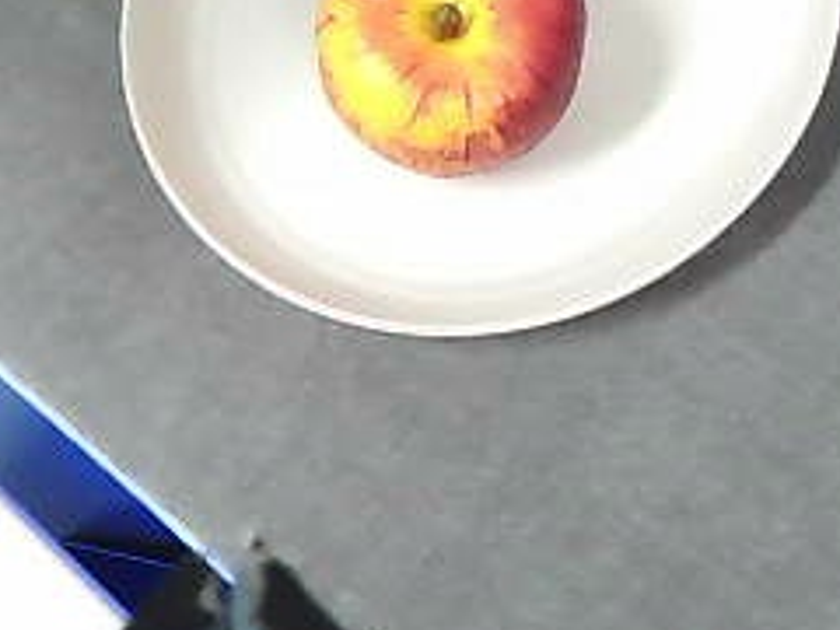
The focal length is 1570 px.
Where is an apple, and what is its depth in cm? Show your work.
Location: (449, 29)
Opposite edges: (316, 35), (582, 35)
Apparent size = 582 − 316 = 266 px
Physical size ≈ 6.7 cm
Depth = focal length × physical size ÷ apparent size = 1570 × 6.7 ÷ 266 = 39.5 cm
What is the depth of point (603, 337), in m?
0.429
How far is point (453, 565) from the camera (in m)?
0.419
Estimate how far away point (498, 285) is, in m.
0.436
